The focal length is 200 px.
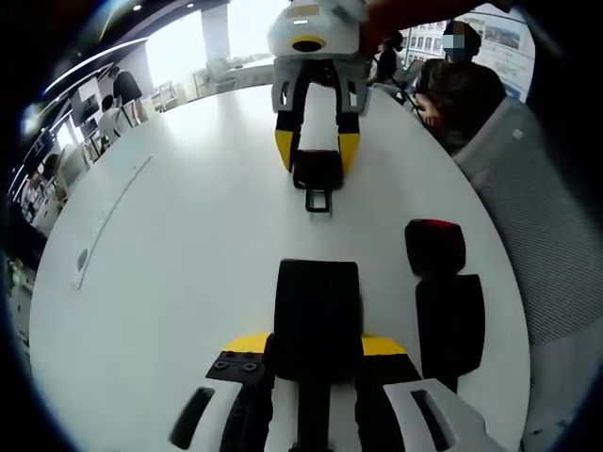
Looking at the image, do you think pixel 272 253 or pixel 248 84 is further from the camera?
pixel 248 84

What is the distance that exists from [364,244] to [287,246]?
62 mm

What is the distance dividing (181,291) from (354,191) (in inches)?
7.34

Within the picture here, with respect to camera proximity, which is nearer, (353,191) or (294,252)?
(294,252)

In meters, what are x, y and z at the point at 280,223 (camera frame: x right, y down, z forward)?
(-0.027, -0.014, 0.172)

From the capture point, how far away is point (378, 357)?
0.247ft

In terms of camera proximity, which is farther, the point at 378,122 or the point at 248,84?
the point at 248,84

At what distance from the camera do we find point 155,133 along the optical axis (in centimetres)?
36.0

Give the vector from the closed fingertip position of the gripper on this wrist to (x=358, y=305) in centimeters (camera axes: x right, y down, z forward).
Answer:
(2.2, -2.3, -1.4)

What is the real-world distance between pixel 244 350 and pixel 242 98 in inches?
23.47

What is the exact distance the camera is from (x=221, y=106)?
40.2cm

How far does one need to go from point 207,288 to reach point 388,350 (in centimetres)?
13.2

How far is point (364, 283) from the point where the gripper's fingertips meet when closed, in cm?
5.1

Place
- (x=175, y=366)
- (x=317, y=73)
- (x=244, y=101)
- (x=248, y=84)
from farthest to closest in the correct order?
(x=248, y=84) → (x=244, y=101) → (x=317, y=73) → (x=175, y=366)

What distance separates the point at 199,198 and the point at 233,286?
0.119m

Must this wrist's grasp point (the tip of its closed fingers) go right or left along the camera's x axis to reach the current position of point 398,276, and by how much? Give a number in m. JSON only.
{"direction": "right", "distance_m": 0.064}

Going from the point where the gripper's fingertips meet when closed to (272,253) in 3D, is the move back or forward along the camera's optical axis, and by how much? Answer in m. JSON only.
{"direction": "forward", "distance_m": 0.040}

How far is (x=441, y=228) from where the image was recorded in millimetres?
132

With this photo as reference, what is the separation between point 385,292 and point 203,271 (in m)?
0.144

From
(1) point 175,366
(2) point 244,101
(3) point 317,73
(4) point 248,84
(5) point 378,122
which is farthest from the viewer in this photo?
(4) point 248,84

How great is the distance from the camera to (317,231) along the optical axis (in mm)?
167

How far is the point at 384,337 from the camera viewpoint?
11.8cm

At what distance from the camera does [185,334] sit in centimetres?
11.6

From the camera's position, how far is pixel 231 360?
0.236 ft

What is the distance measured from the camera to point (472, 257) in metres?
0.151

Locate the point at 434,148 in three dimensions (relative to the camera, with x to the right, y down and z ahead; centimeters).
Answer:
(21.3, -15.8, 26.8)

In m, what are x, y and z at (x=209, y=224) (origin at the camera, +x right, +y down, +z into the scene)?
(-0.097, -0.015, 0.173)
